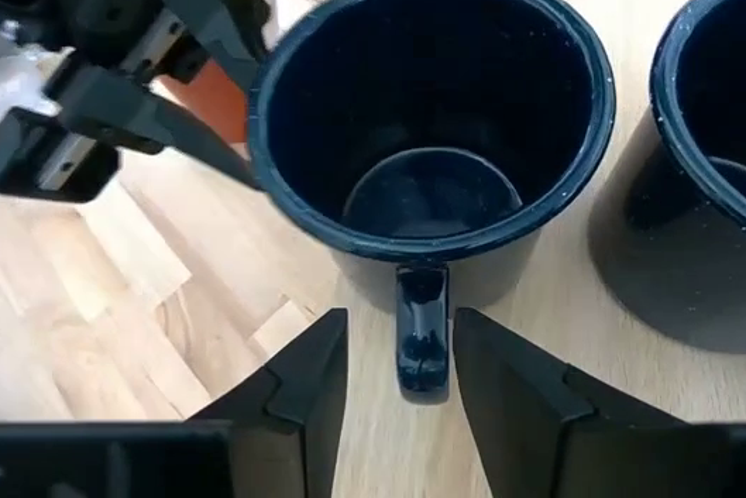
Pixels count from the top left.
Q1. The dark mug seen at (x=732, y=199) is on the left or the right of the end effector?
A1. Right

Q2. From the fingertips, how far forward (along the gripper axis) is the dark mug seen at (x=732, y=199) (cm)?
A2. 0.7 centimeters

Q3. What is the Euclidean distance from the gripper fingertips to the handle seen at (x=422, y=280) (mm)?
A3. 12 millimeters

